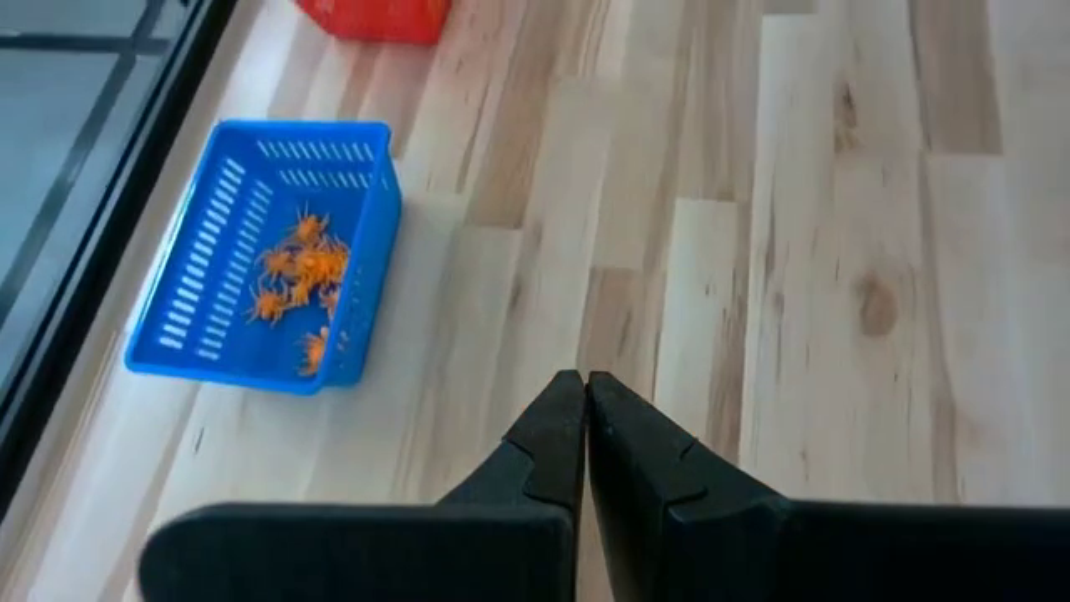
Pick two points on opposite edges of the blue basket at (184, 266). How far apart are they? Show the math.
Real size ≈ 11.7 cm
Edges: (175, 226), (386, 279)
Size in pixels = sqrt((386 - 175)^2 + (279 - 226)^2) = 218 px
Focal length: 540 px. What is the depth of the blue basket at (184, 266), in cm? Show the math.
Depth = focal length * real size / size in pixels = 540 * 11.7 / 218 = 29.0 cm
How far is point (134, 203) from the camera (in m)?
0.376
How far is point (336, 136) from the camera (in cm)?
30.9
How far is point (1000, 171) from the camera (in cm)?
29.8
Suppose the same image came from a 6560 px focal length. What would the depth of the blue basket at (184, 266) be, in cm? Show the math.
Depth = focal length * real size / size in pixels = 6560 * 11.7 / 218 = 352.1 cm
